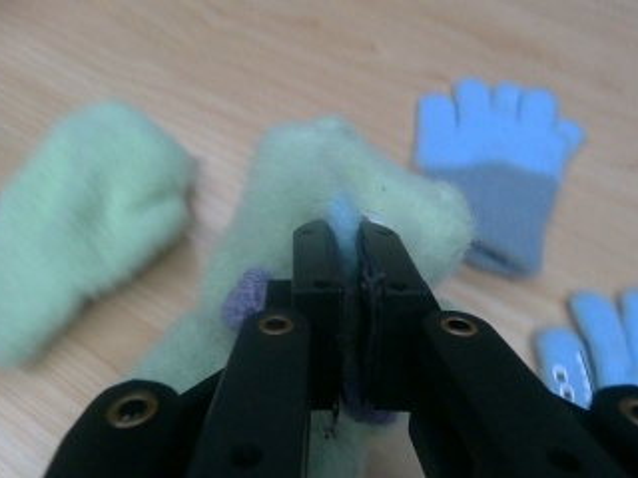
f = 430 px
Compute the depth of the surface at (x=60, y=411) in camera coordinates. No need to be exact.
15 cm
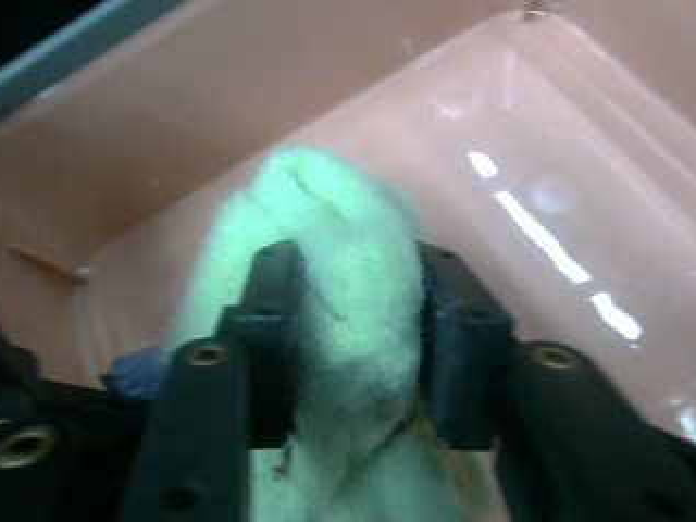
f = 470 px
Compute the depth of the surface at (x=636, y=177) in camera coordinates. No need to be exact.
17 cm
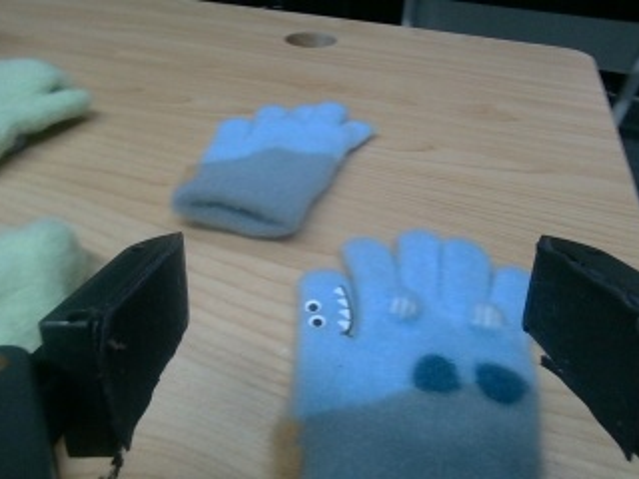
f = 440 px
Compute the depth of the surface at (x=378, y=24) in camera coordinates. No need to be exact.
46 cm
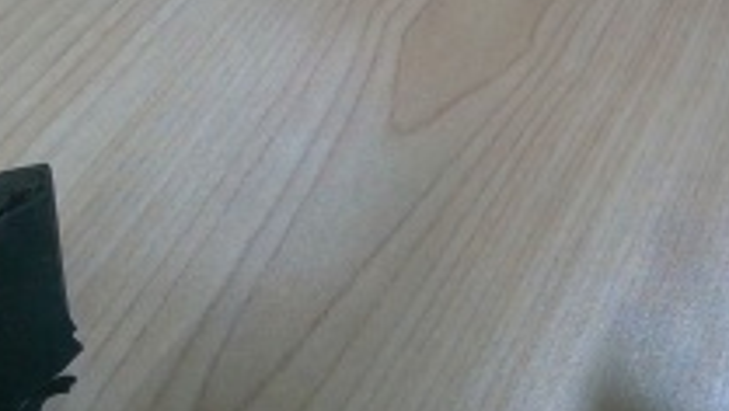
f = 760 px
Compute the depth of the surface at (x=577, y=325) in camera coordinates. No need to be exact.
12 cm
